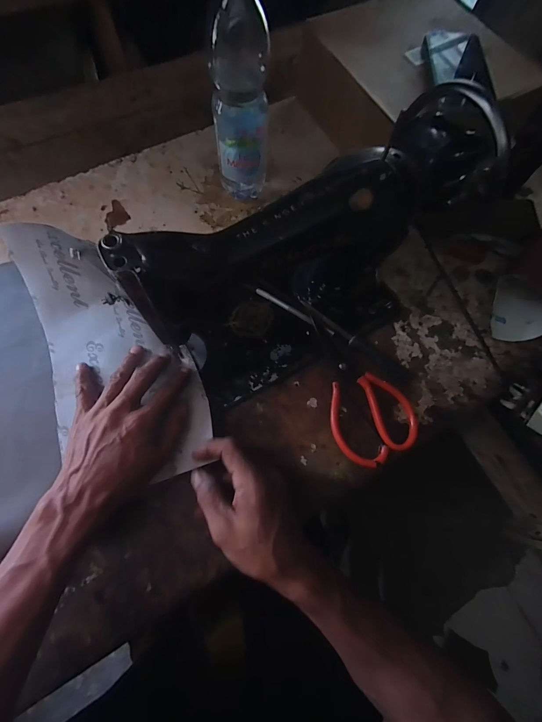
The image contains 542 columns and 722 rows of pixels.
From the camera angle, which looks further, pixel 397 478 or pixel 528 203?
pixel 397 478

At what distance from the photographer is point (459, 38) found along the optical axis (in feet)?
1.432

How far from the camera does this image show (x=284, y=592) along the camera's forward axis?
26.6 centimetres

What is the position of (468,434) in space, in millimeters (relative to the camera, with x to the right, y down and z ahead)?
(310, 116, 490)

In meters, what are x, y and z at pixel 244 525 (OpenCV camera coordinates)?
(-0.023, 0.142, 0.270)

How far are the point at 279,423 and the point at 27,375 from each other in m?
0.294

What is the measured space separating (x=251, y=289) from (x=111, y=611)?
382 mm

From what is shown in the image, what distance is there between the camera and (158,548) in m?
0.323

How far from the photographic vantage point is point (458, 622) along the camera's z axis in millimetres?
975

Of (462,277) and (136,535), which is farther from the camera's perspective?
(462,277)

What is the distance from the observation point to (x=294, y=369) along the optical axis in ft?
1.304

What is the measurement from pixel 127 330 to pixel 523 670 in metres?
1.460

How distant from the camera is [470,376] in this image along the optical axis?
1.327 feet

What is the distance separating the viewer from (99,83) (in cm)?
51.9

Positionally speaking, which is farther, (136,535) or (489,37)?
(489,37)

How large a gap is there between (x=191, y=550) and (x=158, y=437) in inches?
4.80

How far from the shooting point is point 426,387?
1.303ft

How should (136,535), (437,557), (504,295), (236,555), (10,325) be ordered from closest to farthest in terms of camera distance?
(236,555), (136,535), (10,325), (504,295), (437,557)

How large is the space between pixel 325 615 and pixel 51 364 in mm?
386

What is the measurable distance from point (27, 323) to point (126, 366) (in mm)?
148

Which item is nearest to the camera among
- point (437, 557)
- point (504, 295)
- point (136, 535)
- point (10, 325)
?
point (136, 535)

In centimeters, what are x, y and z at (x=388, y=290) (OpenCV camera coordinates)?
(16.3, -9.8, 43.4)

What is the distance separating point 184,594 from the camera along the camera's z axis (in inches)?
12.23
